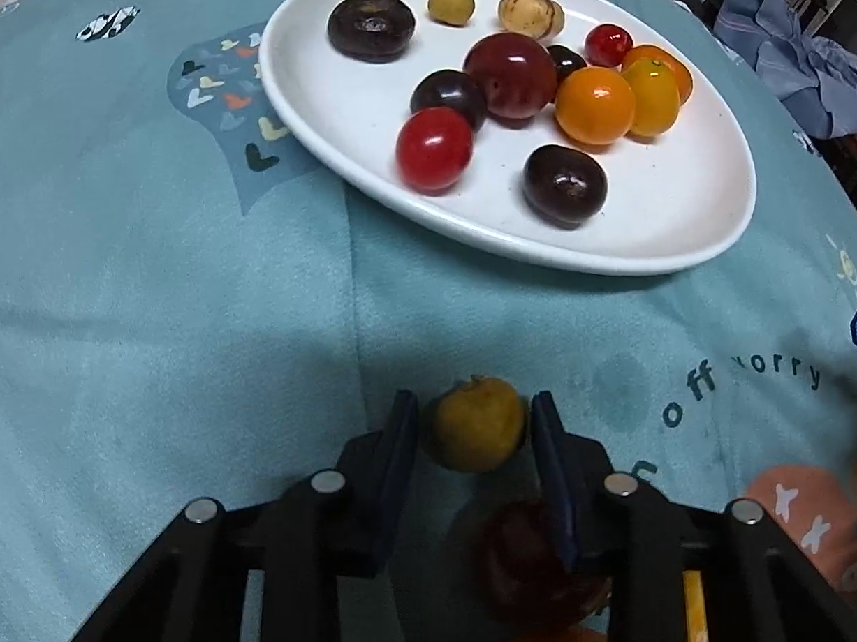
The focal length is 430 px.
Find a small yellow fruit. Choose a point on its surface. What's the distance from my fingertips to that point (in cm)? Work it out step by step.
Where the fingertips would meet: pixel (471, 405), depth ~ 13.1 cm
Small yellow fruit: pixel (478, 425), depth ~ 10.8 cm
Ahead = object depth - fingertip depth = 10.8 - 13.1 = -2.3 cm
Right of the fingertips ~ 0.2 cm
Down from the fingertips ~ 0.0 cm
Straight-line distance = sqrt(ahead**2 + right**2 + down**2) = sqrt((-2.3)**2 + 0.2**2 + 0.0**2) = 2.3 cm
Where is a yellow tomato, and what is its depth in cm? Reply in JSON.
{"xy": [651, 95], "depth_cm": 18.3}
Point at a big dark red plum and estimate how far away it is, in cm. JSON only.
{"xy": [511, 76], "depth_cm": 16.2}
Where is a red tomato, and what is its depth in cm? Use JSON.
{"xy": [434, 149], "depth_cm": 13.8}
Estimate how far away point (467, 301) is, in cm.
14.5
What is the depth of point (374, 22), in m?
0.174
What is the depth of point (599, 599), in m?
0.086
